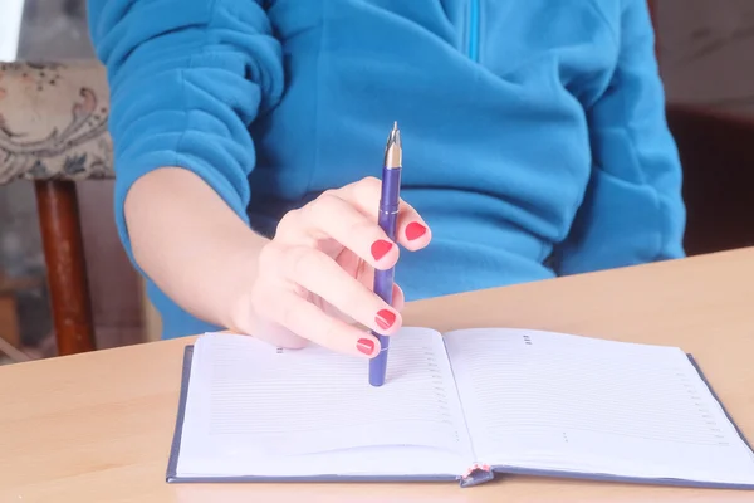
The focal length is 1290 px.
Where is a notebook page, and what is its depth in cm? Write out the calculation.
Pixel: (319, 411)
Opposite edges: (186, 409), (460, 411)
Size in the image = √((460 - 186)² + (411 - 409)²) = 274 px
Real size ≈ 14.1 cm
Depth = focal length · real size / size in the image = 1290 · 14.1 / 274 = 66.4 cm
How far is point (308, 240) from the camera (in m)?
0.696
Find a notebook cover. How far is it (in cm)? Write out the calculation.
Pixel: (269, 479)
Opposite edges: (174, 434), (483, 479)
Size in the image = √((483 - 174)² + (479 - 434)²) = 312 px
Real size ≈ 15.2 cm
Depth = focal length · real size / size in the image = 1290 · 15.2 / 312 = 62.8 cm
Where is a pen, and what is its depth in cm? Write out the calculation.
Pixel: (390, 230)
Opposite edges: (377, 384), (395, 122)
Size in the image = √((395 - 377)² + (384 - 122)²) = 263 px
Real size ≈ 13.4 cm
Depth = focal length · real size / size in the image = 1290 · 13.4 / 263 = 65.7 cm
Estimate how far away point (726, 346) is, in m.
0.777
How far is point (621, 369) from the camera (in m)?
0.728
